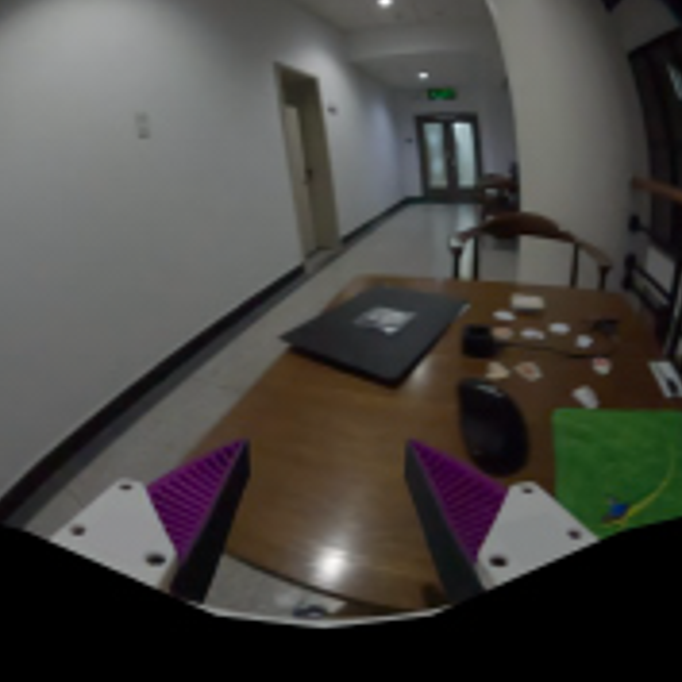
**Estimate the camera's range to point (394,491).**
Approx. 0.304m

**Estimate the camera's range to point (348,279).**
Approx. 2.962m

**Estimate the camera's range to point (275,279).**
Approx. 2.748m

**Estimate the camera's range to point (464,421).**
Approx. 0.342m

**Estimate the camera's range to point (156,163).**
Approx. 1.449m

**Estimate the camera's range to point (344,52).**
Approx. 3.218m

